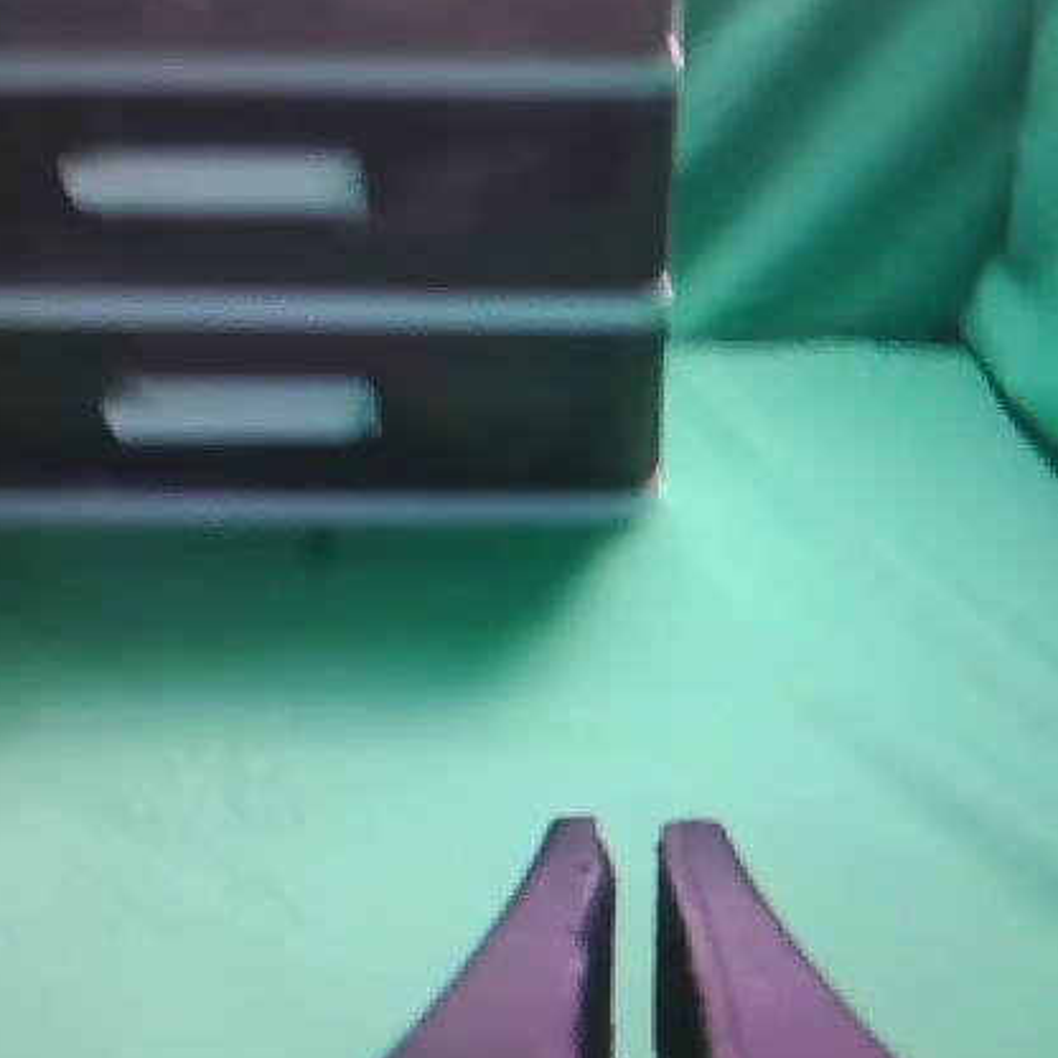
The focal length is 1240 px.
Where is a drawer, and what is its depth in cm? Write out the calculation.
Position in the image: (1, 186)
Edge pixels: (244, 284), (245, 96)
Size in the image = √((245 - 244)² + (284 - 96)²) = 188 px
Physical size ≈ 7.2 cm
Depth = focal length · physical size / size in the image = 1240 · 7.2 / 188 = 47.5 cm
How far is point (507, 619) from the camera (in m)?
0.491
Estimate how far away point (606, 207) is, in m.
0.487
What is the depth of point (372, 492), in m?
0.545
